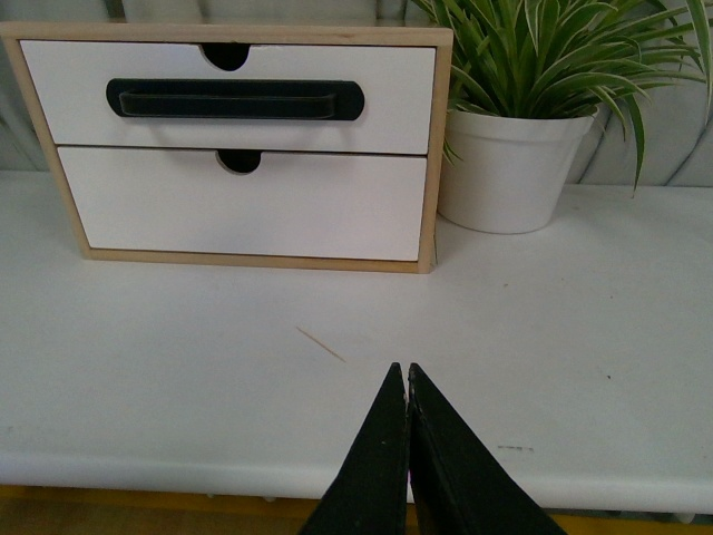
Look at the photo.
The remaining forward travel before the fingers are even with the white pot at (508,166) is 38.2cm.
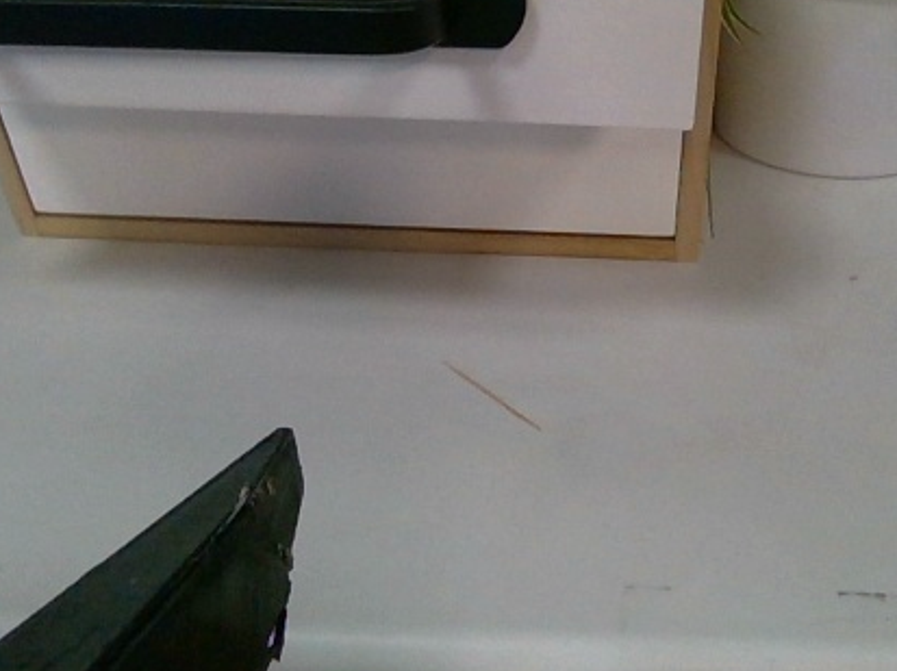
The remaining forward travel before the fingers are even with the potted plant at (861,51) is 38.1cm.
